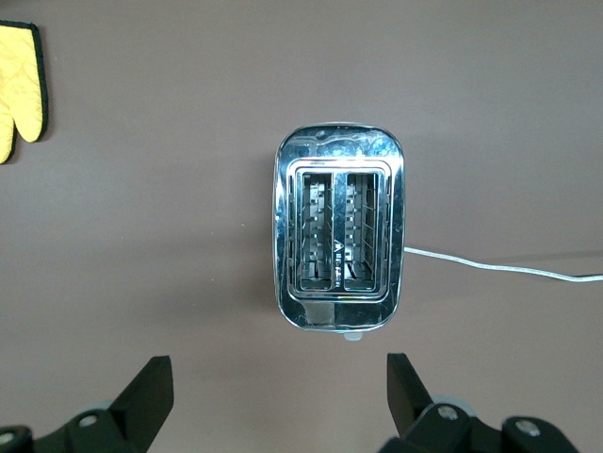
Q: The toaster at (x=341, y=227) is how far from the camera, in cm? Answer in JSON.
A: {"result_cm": 41.8}
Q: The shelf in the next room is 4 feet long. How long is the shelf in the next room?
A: The shelf in the next room is 4 feet long.
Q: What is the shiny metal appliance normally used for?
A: It is normally used for toasting slices of bread.
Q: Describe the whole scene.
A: A shiny two-slot toaster sits on a plain greyish-brown surface, with a white cord running off to the right. Part of a yellow mitt with dark trim shows at the upper left. Two black gripper fingers reach in from the bottom of the view.
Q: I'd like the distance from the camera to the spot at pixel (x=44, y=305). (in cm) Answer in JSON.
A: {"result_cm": 62.8}
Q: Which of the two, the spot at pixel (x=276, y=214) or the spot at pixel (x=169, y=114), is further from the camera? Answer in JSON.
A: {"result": "spot at pixel (x=169, y=114)"}
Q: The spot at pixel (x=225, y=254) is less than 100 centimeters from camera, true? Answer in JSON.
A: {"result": true}
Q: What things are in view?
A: A toaster with its cord, part of a yellow mitt, and two black gripper fingers are in view.
